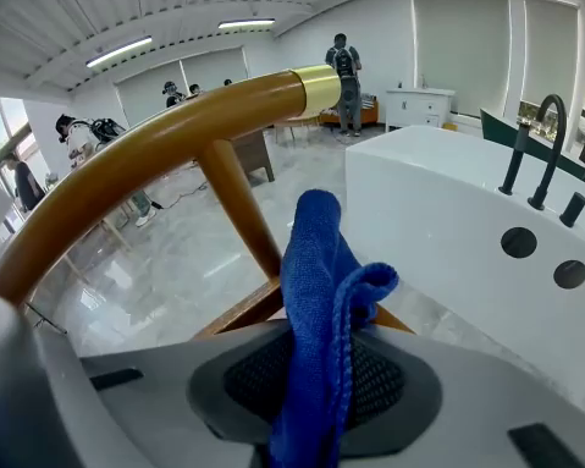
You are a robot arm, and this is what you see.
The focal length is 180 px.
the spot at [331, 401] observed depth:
7.4 cm
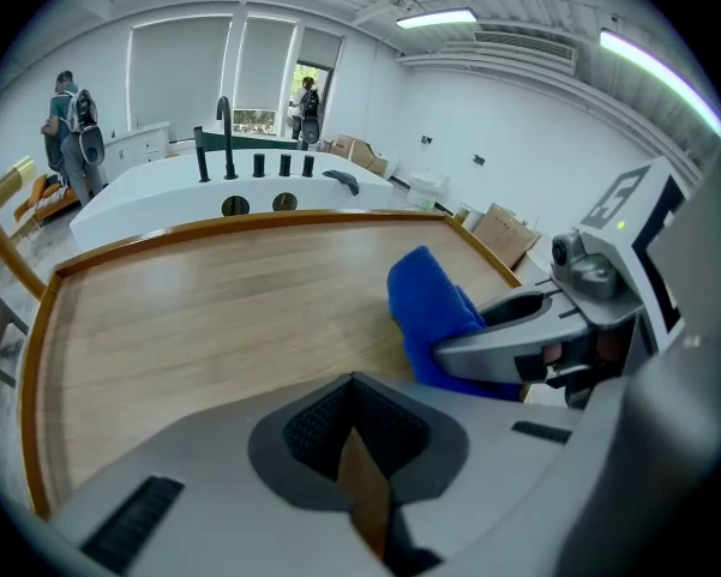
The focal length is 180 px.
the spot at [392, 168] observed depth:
336.7 cm
